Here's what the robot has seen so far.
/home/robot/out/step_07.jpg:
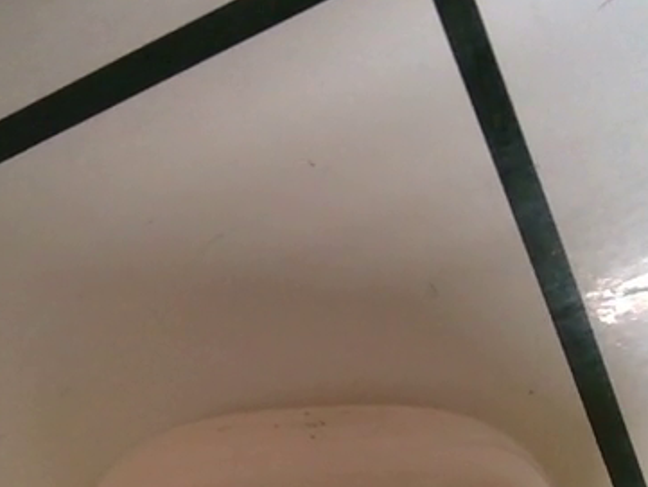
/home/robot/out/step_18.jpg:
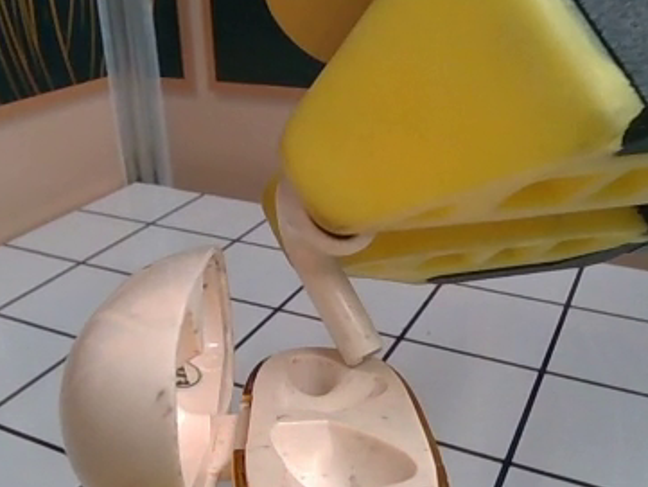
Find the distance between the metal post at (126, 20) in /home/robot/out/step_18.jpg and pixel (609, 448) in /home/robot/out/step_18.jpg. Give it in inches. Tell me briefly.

About 26.3 in apart.

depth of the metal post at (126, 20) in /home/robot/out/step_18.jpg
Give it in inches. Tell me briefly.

Its depth is about 31.8 in.

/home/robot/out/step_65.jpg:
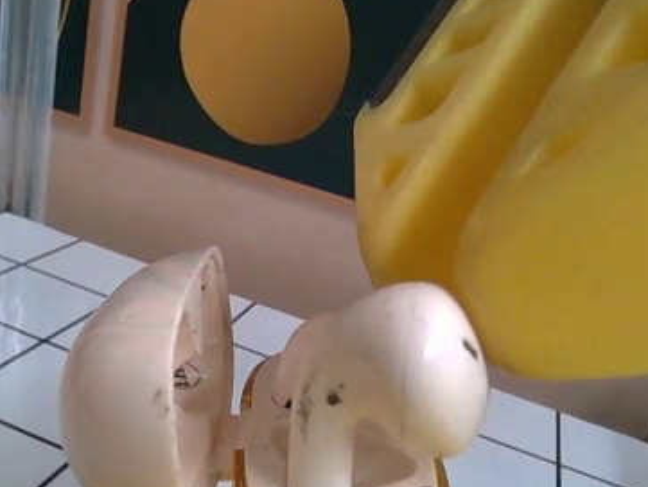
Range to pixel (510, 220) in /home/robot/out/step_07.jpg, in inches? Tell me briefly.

It's roughly 3.1 in from the lens.

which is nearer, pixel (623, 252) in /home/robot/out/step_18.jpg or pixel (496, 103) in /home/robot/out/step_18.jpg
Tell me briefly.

The nearer one is pixel (496, 103) in /home/robot/out/step_18.jpg.

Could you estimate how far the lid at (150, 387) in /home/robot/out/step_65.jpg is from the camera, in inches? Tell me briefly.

The camera is 2.8 in from the lid at (150, 387) in /home/robot/out/step_65.jpg.

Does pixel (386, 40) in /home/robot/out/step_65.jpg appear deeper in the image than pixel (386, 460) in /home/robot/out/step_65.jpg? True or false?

true

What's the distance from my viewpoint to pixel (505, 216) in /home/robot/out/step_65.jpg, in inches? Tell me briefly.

I'd say 2.5 in.

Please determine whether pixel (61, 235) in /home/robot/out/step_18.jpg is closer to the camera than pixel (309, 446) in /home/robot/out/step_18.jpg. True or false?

false

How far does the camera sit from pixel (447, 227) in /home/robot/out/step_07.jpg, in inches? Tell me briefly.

It's 3.1 in away.

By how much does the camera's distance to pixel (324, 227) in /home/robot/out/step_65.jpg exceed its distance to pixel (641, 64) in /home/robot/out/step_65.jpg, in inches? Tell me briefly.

Looks like 26.2 in.

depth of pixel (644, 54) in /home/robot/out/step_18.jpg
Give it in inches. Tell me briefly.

It's roughly 3.0 in from the lens.

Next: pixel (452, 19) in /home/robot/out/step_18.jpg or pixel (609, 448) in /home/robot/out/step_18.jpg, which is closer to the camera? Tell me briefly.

The closer one is pixel (452, 19) in /home/robot/out/step_18.jpg.

